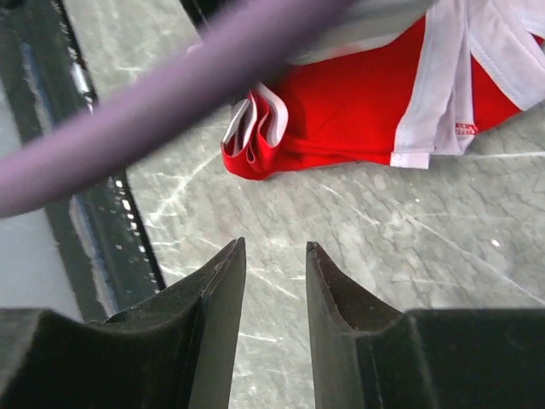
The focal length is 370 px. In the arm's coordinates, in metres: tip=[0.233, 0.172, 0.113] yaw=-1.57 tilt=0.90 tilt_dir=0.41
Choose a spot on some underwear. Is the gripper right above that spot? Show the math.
Underwear: pixel (392, 104)
Where the gripper would land: (352, 220)
Error right in the image ≈ 0.030 m
Error up in the image ≈ 0.069 m
Image right, in the arm's axes = (cos(yaw), sin(yaw)) = (cos(-1.57), sin(-1.57)) = (0.001, -1.000)
Image up, in the arm's axes = (-sin(yaw), cos(yaw)) = (1.000, 0.001)
Move = error right × image right + error up × image up = 0.030 × (0.001, -1.000) + 0.069 × (1.000, 0.001) = (0.069, -0.030) m
Target = tip + move = (0.233, 0.172) + (0.069, -0.030) = (0.302, 0.142) m
Distance to move = √(0.069² + (-0.030)²) = 0.075 m
Lined up (within 0.02 m)? 0.075 ≥ 0.02, so no
